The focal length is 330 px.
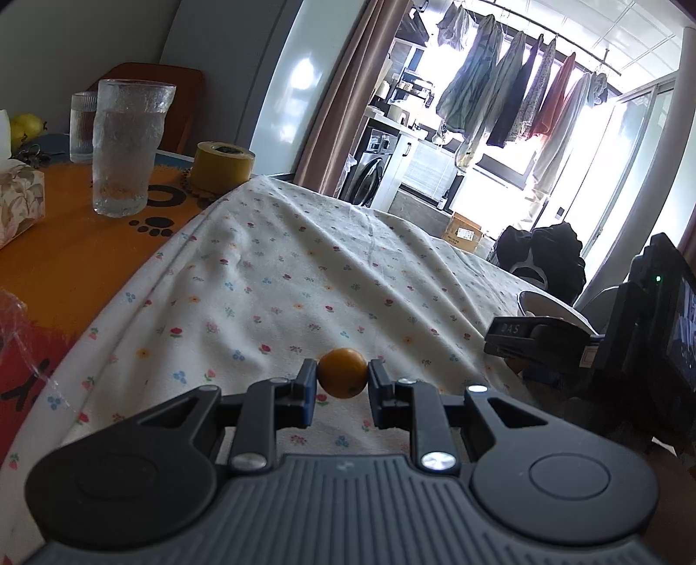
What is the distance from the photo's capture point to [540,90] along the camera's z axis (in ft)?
4.87

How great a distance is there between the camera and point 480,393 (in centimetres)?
8.8

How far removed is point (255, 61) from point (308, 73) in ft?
0.65

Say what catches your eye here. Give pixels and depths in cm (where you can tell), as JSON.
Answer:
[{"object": "orange paw-print mat", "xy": [78, 256], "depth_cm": 18.3}, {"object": "tall textured clear drinking glass", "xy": [130, 148]}, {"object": "floral tissue box", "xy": [18, 201]}, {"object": "shorter ribbed glass", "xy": [83, 128]}]

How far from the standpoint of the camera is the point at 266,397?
8.9 cm

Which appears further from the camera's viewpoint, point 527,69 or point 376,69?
point 527,69

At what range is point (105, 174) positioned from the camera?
8.46 inches

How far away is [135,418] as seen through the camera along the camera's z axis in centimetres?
6.7

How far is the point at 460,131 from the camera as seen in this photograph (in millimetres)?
1843

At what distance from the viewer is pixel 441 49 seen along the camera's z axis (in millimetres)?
1767

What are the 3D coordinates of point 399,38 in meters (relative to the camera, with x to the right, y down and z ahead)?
(0.414, -1.864, 1.826)

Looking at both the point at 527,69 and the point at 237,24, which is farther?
the point at 527,69

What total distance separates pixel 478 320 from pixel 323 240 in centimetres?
18.2

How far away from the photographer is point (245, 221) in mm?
303

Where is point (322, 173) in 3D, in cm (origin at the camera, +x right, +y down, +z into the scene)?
(-7.8, -44.7, 117.9)

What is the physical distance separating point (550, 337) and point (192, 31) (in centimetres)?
120.0

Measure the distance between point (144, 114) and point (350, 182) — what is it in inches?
59.53

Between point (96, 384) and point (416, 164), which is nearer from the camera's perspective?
point (96, 384)
